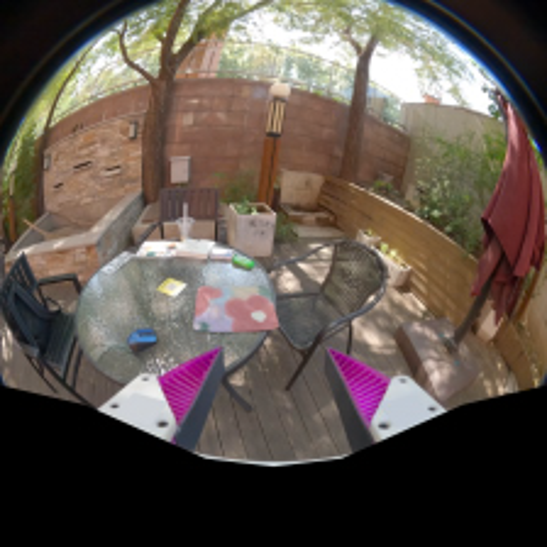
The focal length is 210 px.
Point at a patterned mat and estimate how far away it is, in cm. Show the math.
Location: (235, 299)
Opposite edges: (196, 308), (274, 308)
Span in pixels = 274 - 196 = 78 px
Real span ≈ 25.3 cm
Distance from the camera = focal length × real span / span in pixels = 210 × 25.3 / 78 = 68.1 cm
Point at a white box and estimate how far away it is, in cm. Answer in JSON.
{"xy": [250, 230], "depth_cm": 217.3}
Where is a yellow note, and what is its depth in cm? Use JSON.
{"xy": [172, 286], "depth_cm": 71.0}
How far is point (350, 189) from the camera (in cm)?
308.9
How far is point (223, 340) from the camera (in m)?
0.562
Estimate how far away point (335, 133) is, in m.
3.423
